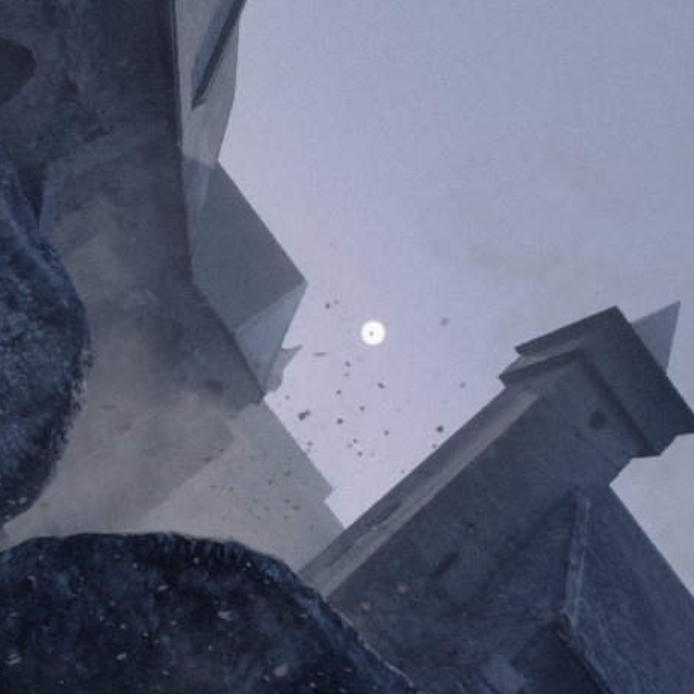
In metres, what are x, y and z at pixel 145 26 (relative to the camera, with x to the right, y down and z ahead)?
(-2.79, -4.38, 7.24)

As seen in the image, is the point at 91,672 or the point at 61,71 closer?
the point at 91,672

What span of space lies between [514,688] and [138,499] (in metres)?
12.7

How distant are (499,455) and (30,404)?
10242 mm

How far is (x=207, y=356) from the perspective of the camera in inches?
659

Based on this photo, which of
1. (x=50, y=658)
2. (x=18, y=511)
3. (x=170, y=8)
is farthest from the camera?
(x=170, y=8)

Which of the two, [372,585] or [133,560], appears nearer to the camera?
[133,560]

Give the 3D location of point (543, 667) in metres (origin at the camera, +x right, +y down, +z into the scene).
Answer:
(3.65, 5.96, 8.38)

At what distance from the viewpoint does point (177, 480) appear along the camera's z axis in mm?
16392

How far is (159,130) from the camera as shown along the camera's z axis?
9138 millimetres

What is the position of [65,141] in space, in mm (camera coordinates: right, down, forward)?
(-4361, -3126, 7868)

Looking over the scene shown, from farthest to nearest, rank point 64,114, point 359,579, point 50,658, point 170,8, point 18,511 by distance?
1. point 359,579
2. point 64,114
3. point 170,8
4. point 18,511
5. point 50,658

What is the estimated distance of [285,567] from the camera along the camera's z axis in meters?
4.51

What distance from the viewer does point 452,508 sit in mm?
11304

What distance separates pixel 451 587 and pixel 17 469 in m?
9.28

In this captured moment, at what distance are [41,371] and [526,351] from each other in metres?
15.5

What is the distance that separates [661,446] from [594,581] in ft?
16.3

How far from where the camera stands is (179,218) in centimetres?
1291

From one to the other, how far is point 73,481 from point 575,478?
1489 centimetres

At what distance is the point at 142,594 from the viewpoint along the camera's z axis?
3990 millimetres

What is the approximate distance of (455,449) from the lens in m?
13.6

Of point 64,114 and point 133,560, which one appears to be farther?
point 64,114

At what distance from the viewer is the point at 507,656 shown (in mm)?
8398
